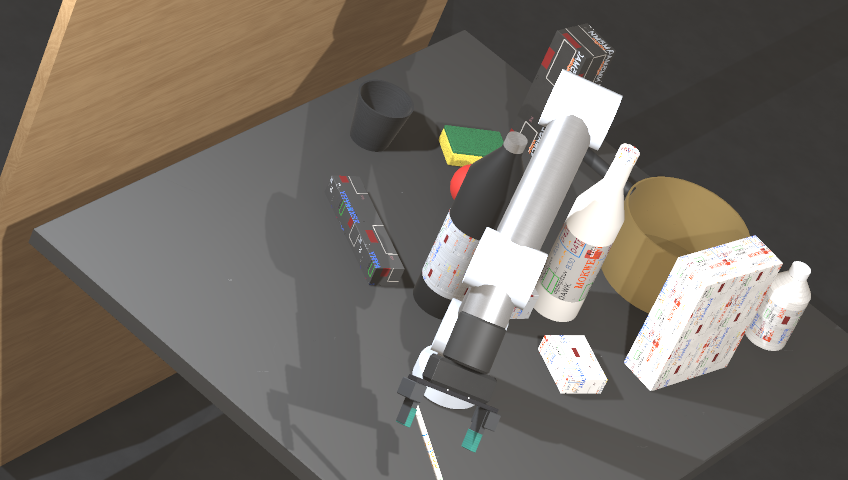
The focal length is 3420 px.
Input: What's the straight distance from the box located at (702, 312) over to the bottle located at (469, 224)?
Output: approximately 0.36 m
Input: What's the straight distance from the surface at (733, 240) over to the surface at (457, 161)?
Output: approximately 0.43 m
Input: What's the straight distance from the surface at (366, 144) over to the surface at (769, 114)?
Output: approximately 1.87 m
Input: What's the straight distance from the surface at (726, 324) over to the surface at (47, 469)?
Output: approximately 1.13 m
